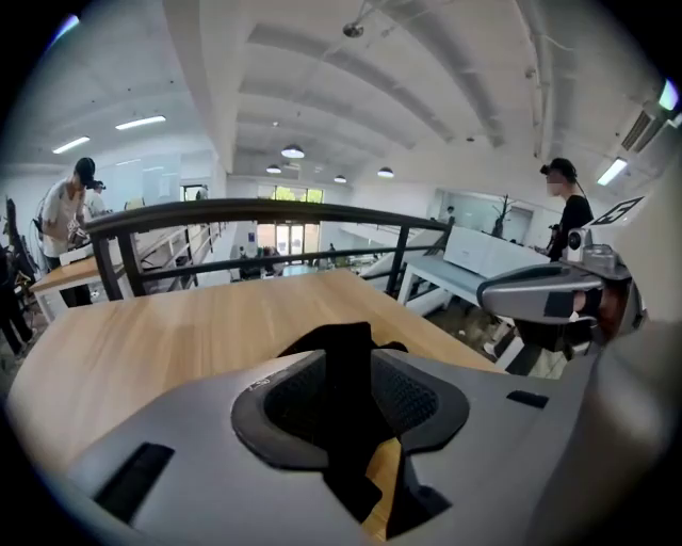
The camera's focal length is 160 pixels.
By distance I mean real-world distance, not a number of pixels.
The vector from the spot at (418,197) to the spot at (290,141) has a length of 15.8 feet.
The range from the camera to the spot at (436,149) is 13.2 feet.
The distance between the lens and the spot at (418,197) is 17.0 feet.
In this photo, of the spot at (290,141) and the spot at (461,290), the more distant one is the spot at (290,141).
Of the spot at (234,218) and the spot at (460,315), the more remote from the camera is the spot at (460,315).
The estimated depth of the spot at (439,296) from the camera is 5.7 feet.
